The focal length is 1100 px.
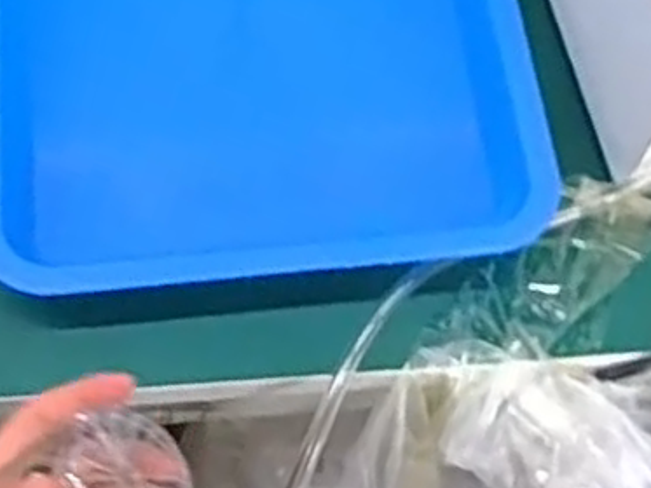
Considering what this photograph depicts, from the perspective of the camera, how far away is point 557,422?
0.497m

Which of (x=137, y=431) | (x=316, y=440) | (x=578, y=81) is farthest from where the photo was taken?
(x=578, y=81)

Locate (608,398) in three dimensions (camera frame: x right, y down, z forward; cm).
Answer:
(13.1, 7.1, 50.9)

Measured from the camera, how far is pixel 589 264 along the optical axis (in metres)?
0.518

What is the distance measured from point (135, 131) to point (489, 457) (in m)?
0.243

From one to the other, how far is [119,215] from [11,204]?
0.208 feet

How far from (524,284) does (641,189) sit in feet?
0.226

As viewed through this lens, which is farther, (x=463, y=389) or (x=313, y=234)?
(x=313, y=234)

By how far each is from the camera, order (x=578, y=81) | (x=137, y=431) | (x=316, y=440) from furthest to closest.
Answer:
(x=578, y=81), (x=316, y=440), (x=137, y=431)

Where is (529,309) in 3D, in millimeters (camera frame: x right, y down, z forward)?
(94, 30, 507)

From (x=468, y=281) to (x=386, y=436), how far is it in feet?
0.266

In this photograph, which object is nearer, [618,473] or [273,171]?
[618,473]

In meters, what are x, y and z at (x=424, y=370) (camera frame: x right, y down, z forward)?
(0.045, 0.057, 0.493)

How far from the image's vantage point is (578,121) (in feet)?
1.815

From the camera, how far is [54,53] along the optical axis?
56.4cm

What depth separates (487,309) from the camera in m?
0.505

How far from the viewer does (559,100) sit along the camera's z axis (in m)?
0.560

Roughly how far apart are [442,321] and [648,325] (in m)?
0.094

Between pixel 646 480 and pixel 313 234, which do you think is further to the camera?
pixel 313 234

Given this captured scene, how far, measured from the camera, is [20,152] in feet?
1.680

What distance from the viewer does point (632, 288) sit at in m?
0.514

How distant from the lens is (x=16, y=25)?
0.554 m
